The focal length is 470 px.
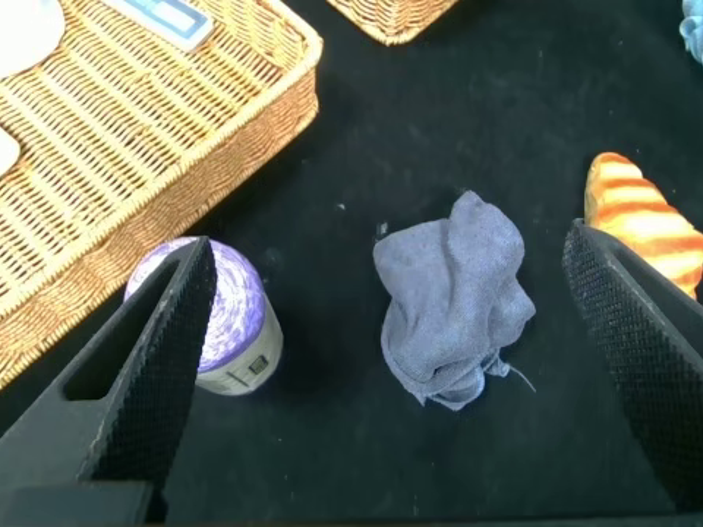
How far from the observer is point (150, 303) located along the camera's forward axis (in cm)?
9.4

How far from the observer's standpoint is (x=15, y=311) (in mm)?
252

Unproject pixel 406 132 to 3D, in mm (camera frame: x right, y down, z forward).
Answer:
(44, -105, 380)

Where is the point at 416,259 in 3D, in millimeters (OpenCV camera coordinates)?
(41, -2, 294)

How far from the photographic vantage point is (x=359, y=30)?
413mm

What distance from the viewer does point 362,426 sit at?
298mm

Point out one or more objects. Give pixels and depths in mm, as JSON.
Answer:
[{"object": "grey cloth", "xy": [456, 316], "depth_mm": 268}]

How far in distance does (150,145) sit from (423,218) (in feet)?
0.69

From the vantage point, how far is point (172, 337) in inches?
3.68

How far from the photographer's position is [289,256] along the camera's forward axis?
0.33m

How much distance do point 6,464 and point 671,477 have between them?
0.11 metres

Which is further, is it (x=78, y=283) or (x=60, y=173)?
(x=60, y=173)

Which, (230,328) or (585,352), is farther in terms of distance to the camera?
(585,352)

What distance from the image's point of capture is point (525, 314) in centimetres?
29.9

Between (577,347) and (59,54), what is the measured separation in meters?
0.45

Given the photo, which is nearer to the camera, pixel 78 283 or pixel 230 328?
pixel 230 328

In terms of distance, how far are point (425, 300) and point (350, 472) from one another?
0.12 m

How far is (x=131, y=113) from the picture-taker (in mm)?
359
